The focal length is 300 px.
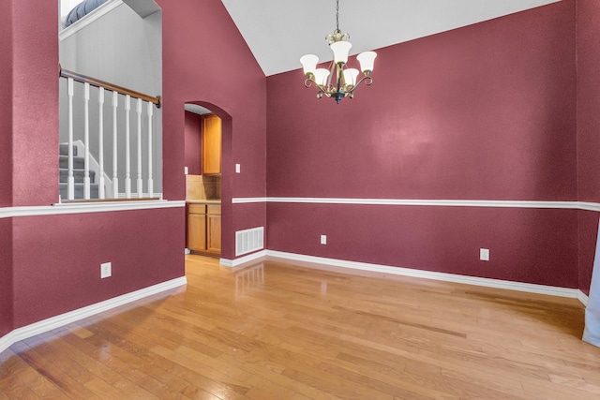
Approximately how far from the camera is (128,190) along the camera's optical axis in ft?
8.70

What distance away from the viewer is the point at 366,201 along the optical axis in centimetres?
366

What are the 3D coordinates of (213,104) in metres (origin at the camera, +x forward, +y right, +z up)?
(3.49, -1.03, 1.13)

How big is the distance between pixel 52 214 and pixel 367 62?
2.61 meters

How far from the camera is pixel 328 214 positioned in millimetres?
3936

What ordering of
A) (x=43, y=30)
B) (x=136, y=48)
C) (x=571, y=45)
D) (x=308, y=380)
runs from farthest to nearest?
(x=136, y=48) > (x=571, y=45) > (x=43, y=30) > (x=308, y=380)

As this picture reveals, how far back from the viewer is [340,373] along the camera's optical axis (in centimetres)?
161

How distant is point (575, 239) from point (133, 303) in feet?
13.1

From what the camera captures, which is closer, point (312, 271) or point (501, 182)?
point (501, 182)

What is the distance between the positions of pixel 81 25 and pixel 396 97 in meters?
4.57

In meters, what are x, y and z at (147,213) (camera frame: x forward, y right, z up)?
(2.74, -1.41, -0.12)

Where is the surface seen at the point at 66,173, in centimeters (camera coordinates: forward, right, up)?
(315, -249, 28)

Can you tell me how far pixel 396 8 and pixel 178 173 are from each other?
2895 mm

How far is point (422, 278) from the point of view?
3291 mm

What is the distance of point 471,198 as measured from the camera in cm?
308

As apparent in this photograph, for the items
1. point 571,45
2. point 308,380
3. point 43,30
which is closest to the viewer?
point 308,380

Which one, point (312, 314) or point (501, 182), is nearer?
point (312, 314)

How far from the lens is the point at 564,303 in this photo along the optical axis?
257 centimetres

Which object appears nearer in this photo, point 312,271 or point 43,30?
point 43,30

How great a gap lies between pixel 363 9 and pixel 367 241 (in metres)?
2.65

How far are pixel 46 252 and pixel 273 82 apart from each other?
10.9ft

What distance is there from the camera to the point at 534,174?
2809 millimetres

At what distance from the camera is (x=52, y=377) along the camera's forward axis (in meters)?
1.56
